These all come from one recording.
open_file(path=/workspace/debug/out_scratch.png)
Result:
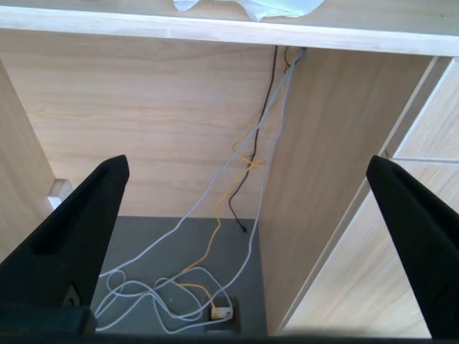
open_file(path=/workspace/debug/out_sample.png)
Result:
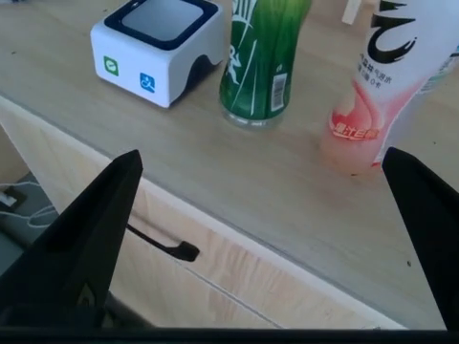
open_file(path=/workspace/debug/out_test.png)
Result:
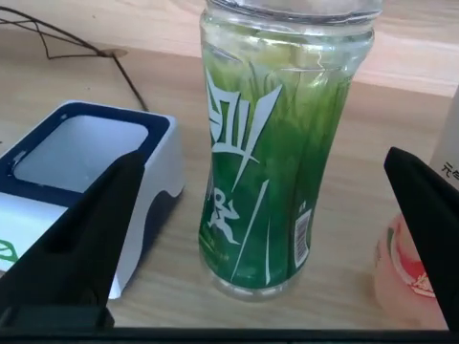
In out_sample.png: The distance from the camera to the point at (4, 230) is 120.9cm.
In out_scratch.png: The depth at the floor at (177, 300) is 111.0cm.
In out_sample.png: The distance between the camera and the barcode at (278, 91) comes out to 27.8cm.
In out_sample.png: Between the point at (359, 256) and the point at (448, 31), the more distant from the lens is the point at (359, 256).
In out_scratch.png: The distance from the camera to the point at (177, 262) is 119.7cm.
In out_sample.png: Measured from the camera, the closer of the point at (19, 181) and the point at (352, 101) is the point at (352, 101).
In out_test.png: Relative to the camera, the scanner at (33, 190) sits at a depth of 18.7cm.
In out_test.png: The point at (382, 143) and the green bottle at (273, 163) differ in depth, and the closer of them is the green bottle at (273, 163).
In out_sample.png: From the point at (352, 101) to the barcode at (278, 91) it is 6.9cm.
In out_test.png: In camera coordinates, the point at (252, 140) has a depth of 12.9cm.
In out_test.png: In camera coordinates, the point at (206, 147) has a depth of 34.2cm.
